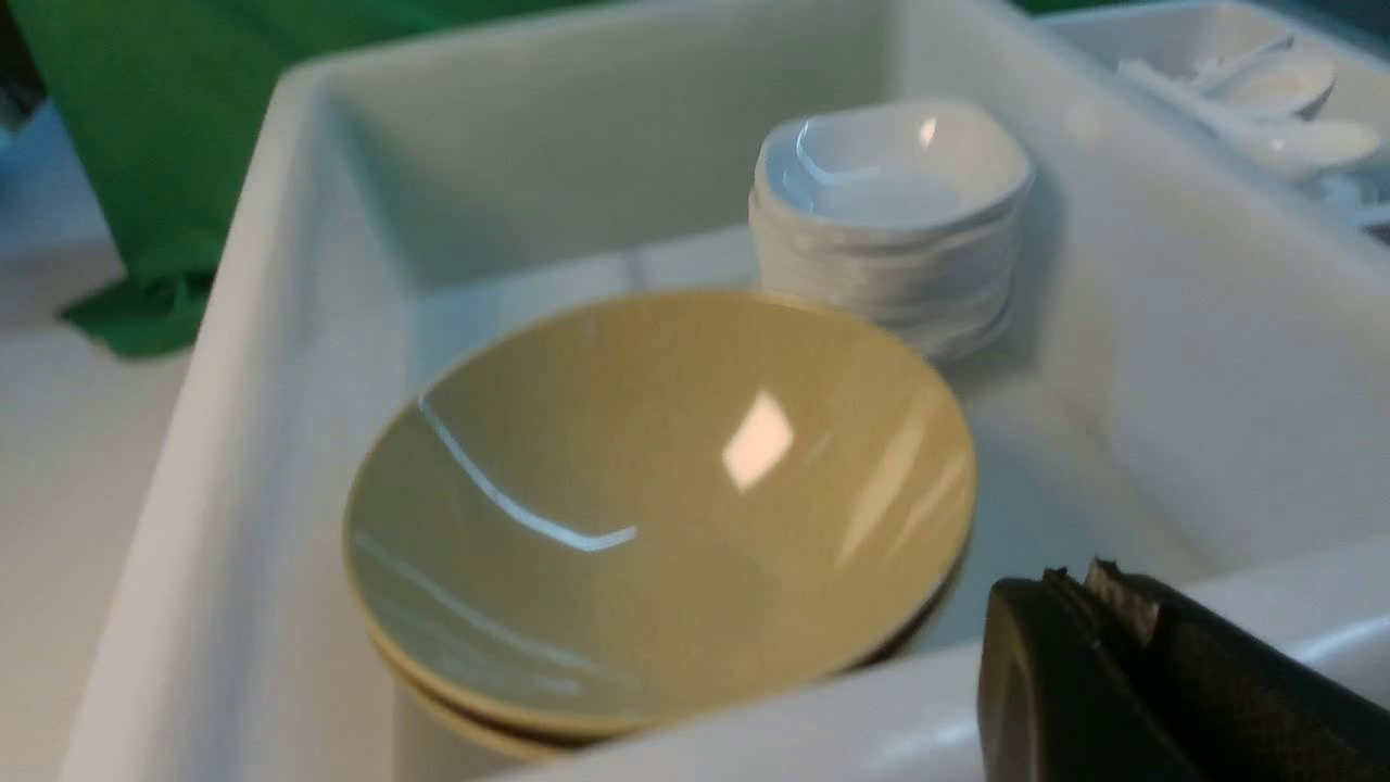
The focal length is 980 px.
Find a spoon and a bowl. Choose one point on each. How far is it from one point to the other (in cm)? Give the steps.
Spoon: pixel (1305, 150), depth ≈ 52.5 cm
Bowl: pixel (664, 497), depth ≈ 43.3 cm
Gap in the image plane ≈ 38.2 cm
Depth gap = 52.5 − 43.3 = 9.2 cm
Total distance = √(gap in the image plane² + depth gap²) = √(38.2² + 9.2²) = 39.3 cm
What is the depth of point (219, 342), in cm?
37.5
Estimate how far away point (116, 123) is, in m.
0.624
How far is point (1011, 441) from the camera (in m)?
0.475
